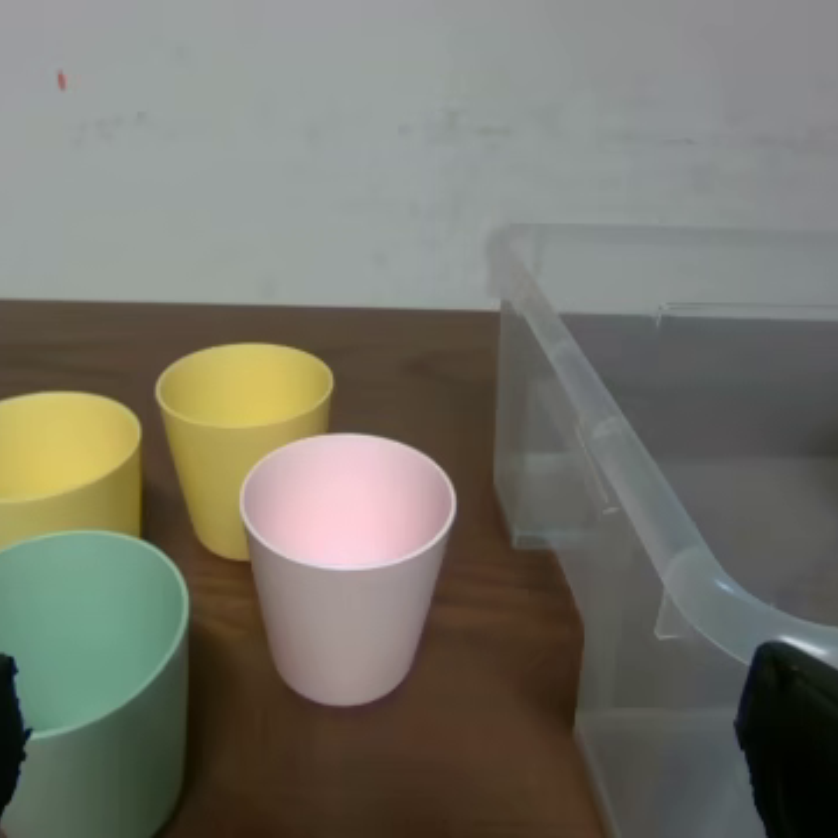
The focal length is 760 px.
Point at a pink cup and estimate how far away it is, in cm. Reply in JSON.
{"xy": [348, 492], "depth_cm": 30.4}
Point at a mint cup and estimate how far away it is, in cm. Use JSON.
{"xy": [73, 604], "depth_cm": 25.3}
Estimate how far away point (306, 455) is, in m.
0.293
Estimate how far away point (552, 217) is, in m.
0.561
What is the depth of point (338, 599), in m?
0.243
